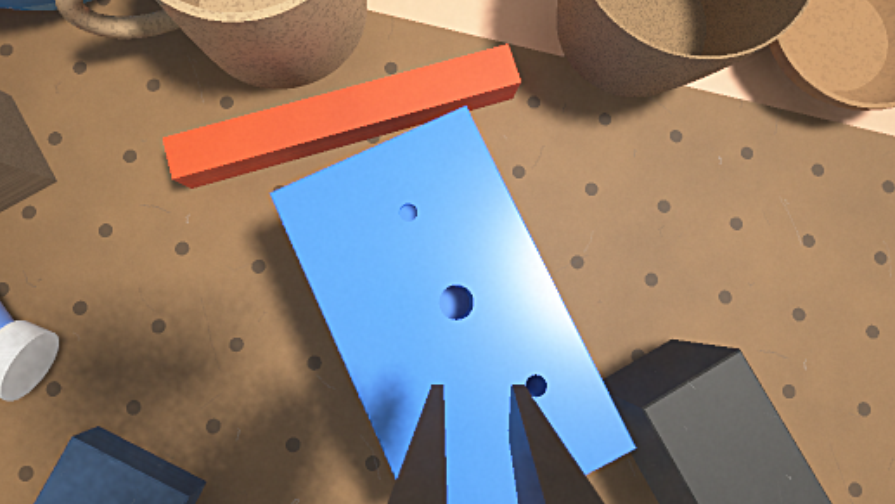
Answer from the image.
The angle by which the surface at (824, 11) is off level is 0 degrees.
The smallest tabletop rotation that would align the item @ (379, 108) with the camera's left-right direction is 17 degrees.
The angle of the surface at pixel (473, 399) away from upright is 90 degrees.
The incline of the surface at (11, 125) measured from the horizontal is 90 degrees.
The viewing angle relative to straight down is 6 degrees.
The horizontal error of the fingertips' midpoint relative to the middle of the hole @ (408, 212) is 2 inches.
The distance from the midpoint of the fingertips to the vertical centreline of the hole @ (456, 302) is 1 inch.
